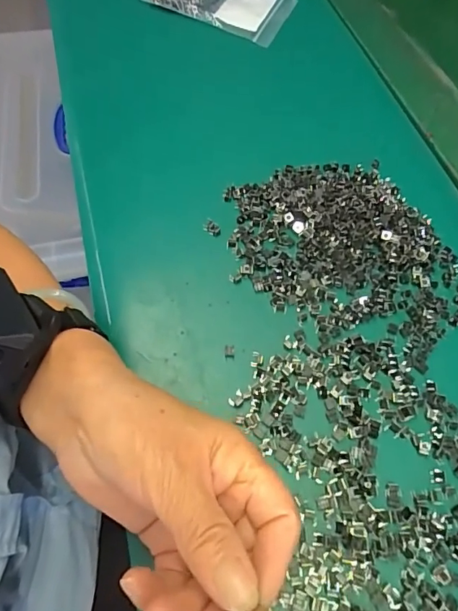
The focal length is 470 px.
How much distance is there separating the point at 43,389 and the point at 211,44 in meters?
0.416

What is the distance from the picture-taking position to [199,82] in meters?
0.552

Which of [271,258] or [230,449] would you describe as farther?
[271,258]

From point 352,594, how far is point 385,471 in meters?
0.063

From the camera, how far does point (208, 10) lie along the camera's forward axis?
1.526ft

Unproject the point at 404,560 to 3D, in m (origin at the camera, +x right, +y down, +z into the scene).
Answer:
(0.092, 0.132, 0.262)

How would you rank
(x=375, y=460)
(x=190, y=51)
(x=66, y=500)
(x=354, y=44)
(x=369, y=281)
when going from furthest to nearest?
(x=190, y=51) > (x=354, y=44) > (x=66, y=500) > (x=369, y=281) > (x=375, y=460)

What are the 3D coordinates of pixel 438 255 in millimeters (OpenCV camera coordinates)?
(156, -38, 344)

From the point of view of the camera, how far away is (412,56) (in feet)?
1.622

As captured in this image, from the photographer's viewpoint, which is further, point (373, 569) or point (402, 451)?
point (402, 451)

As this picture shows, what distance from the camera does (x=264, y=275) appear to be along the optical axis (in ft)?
1.098

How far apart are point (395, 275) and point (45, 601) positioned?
1.127 feet

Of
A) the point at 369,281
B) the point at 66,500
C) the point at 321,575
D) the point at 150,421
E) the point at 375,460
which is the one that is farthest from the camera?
the point at 66,500

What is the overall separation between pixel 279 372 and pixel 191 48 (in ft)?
1.309

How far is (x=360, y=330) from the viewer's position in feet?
1.047

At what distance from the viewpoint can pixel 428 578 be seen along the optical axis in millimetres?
258

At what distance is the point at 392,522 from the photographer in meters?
0.269

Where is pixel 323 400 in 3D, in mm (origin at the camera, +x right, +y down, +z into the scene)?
(59, 58, 298)

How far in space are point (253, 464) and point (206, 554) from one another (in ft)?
0.137

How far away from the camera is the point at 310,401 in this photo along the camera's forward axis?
298mm

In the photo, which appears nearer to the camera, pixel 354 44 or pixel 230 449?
pixel 230 449

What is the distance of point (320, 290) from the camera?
330mm

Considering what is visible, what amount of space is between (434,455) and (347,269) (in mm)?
129
